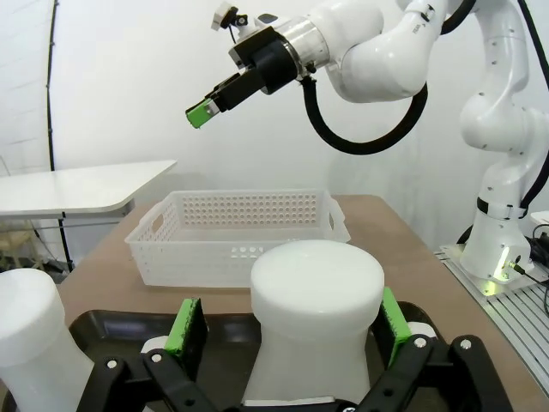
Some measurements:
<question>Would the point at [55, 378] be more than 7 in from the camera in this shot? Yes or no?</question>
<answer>no</answer>
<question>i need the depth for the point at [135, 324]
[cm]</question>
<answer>Depth: 29.6 cm.</answer>
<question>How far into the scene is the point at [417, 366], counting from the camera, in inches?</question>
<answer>Somewhere near 3.2 in.</answer>
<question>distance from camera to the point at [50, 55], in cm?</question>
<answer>That's 116.0 cm.</answer>
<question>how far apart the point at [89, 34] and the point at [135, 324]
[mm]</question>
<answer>Straight line: 1457 mm.</answer>
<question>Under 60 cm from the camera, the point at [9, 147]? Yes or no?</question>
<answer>no</answer>
